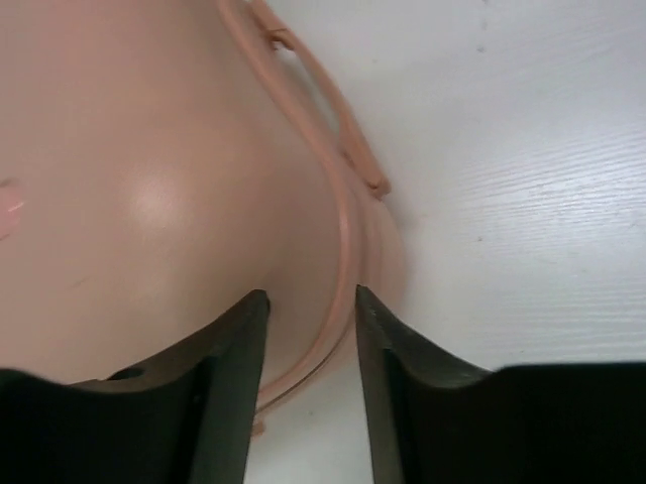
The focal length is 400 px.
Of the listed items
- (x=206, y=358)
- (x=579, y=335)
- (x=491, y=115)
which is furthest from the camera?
(x=491, y=115)

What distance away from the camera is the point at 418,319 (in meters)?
0.315

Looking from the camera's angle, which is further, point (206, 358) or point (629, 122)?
point (629, 122)

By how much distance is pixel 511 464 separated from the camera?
0.107 feet

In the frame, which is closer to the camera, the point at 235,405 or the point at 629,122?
the point at 235,405

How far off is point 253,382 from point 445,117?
0.285 meters

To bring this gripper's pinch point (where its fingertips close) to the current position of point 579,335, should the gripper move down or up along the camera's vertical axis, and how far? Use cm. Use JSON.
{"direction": "down", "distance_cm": 4.1}

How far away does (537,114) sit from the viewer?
0.976ft

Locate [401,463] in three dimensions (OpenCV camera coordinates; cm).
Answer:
(1.3, 3.8, 6.8)

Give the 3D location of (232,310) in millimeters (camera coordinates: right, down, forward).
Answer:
(-27, 19, 118)

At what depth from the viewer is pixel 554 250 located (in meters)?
0.277

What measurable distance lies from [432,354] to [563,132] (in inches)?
10.74

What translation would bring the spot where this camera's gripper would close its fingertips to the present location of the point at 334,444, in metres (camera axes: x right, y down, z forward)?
(0.013, 0.149, 0.186)

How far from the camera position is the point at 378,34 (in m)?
0.369

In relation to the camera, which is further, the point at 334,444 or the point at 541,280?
the point at 334,444

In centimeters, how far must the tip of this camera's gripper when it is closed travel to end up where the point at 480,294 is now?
19.1

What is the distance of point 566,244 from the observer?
274 millimetres

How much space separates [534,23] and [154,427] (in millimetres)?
374

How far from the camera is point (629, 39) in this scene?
0.276 metres

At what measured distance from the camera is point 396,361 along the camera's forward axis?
8.0 cm

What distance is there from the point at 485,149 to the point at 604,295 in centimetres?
13.3

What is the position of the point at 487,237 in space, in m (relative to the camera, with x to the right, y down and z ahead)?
(0.122, -0.006, 0.300)

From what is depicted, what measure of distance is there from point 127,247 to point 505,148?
274 mm

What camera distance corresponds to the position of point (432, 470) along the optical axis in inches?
2.21

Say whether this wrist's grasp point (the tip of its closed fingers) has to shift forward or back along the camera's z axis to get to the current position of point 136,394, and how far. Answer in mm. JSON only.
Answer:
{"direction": "back", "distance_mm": 96}

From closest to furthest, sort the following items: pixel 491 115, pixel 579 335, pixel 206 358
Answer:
pixel 206 358, pixel 579 335, pixel 491 115

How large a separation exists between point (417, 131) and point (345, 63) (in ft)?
0.352
